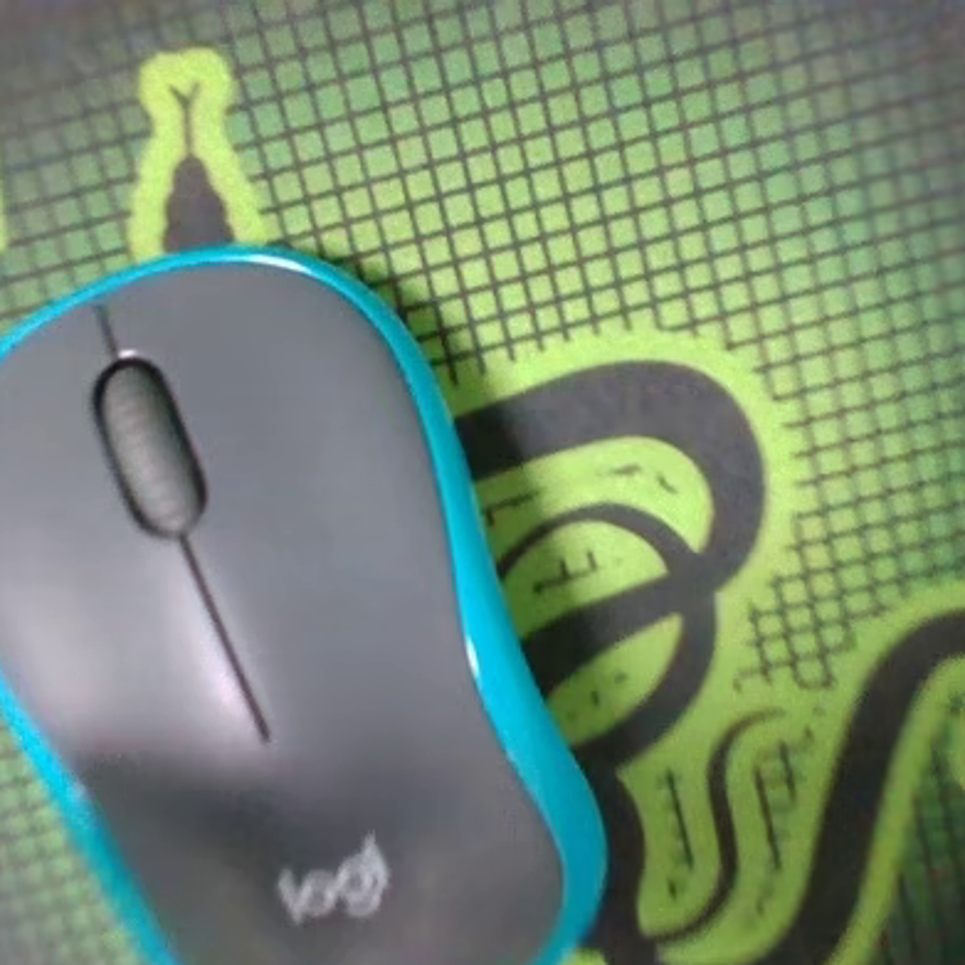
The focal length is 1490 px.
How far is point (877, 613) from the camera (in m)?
0.168
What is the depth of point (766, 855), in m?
0.175
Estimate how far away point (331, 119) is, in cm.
15.9
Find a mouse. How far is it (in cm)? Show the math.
Location: (257, 670)
Opposite edges: (31, 757), (491, 572)
Size in pixels = sqrt((491 - 31)^2 + (757 - 572)^2) = 496 px
Actual size ≈ 4.8 cm
Distance = focal length * actual size / size in pixels = 1490 * 4.8 / 496 = 14.4 cm
